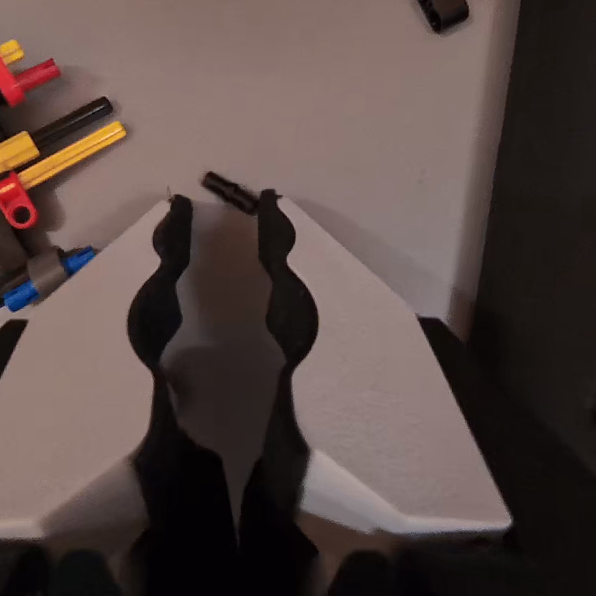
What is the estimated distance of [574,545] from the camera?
68 mm

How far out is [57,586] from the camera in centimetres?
5.8

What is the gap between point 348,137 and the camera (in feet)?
0.506

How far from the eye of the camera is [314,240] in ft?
0.385

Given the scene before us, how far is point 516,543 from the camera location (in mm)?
68

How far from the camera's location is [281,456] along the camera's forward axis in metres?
0.079

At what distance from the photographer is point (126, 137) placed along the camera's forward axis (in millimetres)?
148

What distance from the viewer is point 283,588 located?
0.501ft

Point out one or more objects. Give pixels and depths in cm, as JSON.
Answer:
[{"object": "small black pin", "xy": [228, 189], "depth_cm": 14.7}]
